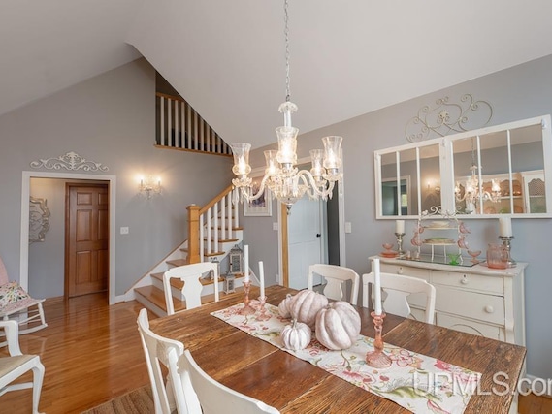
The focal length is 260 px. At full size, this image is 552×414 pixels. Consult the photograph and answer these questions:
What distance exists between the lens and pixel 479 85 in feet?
7.02

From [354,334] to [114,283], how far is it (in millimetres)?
4147

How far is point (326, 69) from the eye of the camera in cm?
268

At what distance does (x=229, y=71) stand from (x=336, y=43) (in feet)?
4.78

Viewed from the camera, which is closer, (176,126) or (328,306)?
(328,306)

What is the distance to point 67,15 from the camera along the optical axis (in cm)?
237

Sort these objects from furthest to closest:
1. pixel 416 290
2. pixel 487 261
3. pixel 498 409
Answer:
pixel 487 261 > pixel 416 290 > pixel 498 409

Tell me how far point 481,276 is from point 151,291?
4191 millimetres

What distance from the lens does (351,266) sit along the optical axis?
2.98 meters

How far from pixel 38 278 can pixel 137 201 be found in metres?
2.00

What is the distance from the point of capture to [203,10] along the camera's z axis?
2.76 meters

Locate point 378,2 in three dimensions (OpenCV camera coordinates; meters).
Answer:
(0.81, -1.61, 2.04)

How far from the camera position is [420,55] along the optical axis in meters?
2.23

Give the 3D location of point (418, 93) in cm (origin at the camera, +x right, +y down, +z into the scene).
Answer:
(134, -107, 246)

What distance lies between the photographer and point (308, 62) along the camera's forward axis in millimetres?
2715

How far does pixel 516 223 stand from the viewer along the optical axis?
6.52 ft

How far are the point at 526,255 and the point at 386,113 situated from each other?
1680mm

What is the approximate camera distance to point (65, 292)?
14.1ft

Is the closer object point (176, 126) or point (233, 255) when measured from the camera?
point (233, 255)

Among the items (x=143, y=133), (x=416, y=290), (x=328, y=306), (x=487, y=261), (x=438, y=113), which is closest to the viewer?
(x=328, y=306)

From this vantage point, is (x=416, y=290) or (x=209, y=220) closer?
(x=416, y=290)

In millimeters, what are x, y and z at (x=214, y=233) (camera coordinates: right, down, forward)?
(-998, 426, 4151)

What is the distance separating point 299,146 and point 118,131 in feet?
9.74
